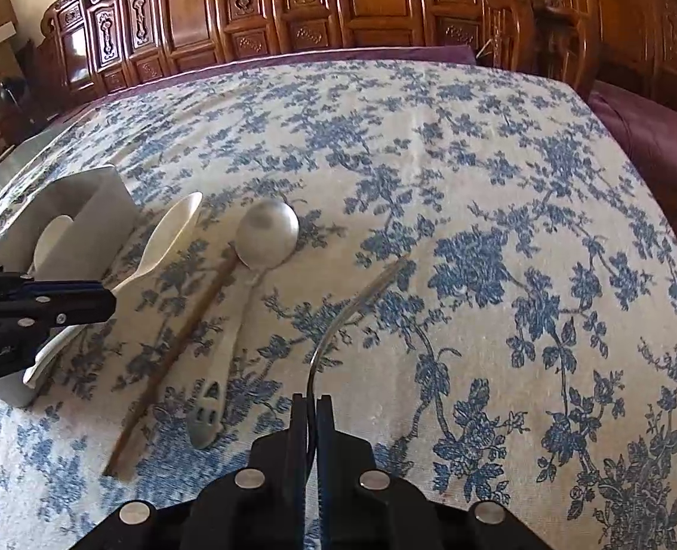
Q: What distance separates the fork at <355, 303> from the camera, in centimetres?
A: 20.6 cm.
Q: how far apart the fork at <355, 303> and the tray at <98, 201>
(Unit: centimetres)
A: 21.1 cm.
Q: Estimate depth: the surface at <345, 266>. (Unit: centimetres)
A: 22.5 cm.
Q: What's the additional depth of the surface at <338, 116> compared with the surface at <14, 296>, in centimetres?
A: 25.4 cm.
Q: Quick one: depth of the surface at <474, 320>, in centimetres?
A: 19.0 cm.
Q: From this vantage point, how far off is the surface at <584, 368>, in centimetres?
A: 16.1 cm.
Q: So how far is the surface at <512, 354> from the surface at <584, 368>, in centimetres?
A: 4.5 cm.
